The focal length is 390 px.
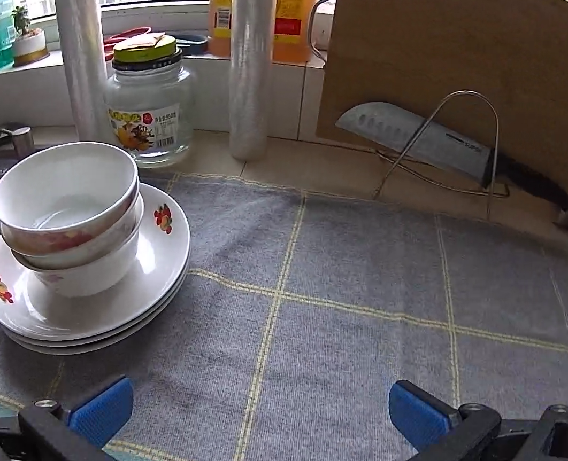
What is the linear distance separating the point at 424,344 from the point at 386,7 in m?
0.340

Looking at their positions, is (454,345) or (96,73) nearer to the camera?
(454,345)

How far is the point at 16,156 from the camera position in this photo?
492mm

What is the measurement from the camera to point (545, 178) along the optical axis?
1.289 feet

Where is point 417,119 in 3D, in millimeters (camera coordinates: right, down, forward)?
(144, -123, 405)

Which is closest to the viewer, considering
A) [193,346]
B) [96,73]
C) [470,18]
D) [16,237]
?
[16,237]

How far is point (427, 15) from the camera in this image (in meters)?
0.368

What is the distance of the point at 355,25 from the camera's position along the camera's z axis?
0.384 m

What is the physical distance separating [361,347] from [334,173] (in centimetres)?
24.7

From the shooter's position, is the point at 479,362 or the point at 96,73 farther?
the point at 96,73

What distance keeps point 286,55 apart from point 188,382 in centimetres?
40.3

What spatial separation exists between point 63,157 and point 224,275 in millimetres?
169

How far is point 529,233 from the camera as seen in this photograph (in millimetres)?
437

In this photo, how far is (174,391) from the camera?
0.253 metres

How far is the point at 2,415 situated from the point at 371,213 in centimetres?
39.7

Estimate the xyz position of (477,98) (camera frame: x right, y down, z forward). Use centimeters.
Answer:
(21.2, -15.3, 38.8)

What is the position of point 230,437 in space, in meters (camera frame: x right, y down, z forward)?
(-0.034, 0.135, 0.234)

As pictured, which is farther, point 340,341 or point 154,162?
point 154,162

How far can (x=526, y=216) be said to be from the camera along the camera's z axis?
469mm

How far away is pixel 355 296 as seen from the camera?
33.7 cm

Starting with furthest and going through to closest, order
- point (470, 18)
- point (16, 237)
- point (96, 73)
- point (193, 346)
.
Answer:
1. point (96, 73)
2. point (470, 18)
3. point (193, 346)
4. point (16, 237)

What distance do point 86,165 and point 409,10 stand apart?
35.4cm

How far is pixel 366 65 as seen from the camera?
39.8cm
